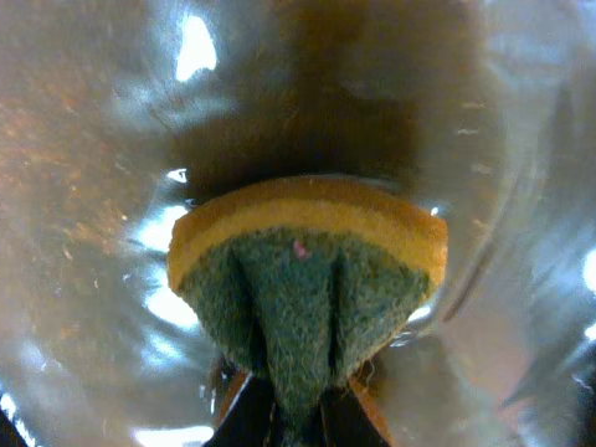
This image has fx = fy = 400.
Please give distance of the sponge @ (312,278) from the surface at (539,40).
6.8 centimeters

What's the camera's distance to the sponge @ (312,278)?
7.6 centimeters

How far is the surface at (129,75) away from the surface at (360,262)?
6.1 centimeters

Can you tell how far the surface at (371,142) is from the camera?
9.2 centimeters

between the surface at (92,284) and the surface at (180,22) which is further from camera
the surface at (92,284)

What's the as-the-crow-flies distance from the surface at (180,22) to the surface at (440,126)?
5.9 centimeters

I'm checking: the surface at (440,126) further than 4 centimeters from the camera? (yes/no)
yes

